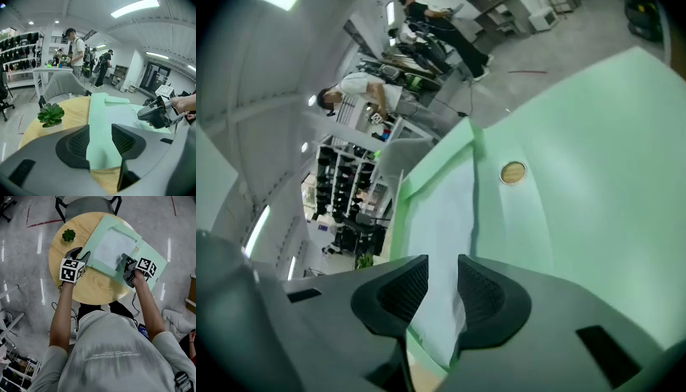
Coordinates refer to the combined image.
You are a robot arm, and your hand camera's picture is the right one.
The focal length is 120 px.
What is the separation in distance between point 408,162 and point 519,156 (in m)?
0.73

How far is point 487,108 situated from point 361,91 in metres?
1.31

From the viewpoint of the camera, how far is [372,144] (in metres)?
2.28

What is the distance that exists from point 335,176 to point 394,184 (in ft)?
7.02

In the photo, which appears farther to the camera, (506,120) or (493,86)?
(493,86)

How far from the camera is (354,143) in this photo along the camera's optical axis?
213.3 centimetres

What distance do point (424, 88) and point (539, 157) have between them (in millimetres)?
1384

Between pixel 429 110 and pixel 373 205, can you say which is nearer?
pixel 429 110

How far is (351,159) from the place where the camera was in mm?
1947

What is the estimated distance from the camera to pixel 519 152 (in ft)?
0.38

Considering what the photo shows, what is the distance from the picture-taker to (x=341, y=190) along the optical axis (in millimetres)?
2284

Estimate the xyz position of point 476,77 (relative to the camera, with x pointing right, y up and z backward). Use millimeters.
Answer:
(537, 1904, -1509)

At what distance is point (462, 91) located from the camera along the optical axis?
5.960 ft

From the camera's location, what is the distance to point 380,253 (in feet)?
5.64

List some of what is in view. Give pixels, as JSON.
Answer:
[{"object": "round snap", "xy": [513, 172]}, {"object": "paper", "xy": [440, 221]}]

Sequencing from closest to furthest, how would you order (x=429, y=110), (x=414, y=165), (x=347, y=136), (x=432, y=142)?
(x=432, y=142) < (x=414, y=165) < (x=429, y=110) < (x=347, y=136)

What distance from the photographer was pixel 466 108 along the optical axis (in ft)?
5.14

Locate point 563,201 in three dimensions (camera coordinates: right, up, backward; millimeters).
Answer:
(98, -5, -76)
